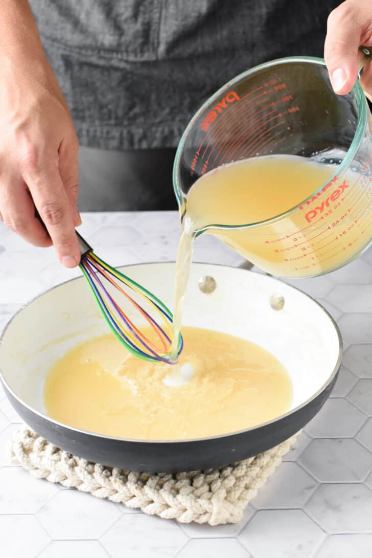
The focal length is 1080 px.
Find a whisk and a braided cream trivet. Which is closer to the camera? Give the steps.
Whisk: pixel (117, 313), depth: about 96.4 cm
Braided cream trivet: pixel (155, 488), depth: about 75.3 cm
Depths: 75.3 < 96.4
Closer: braided cream trivet
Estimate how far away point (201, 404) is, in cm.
83.2
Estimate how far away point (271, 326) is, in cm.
93.4
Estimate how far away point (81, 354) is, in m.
0.919
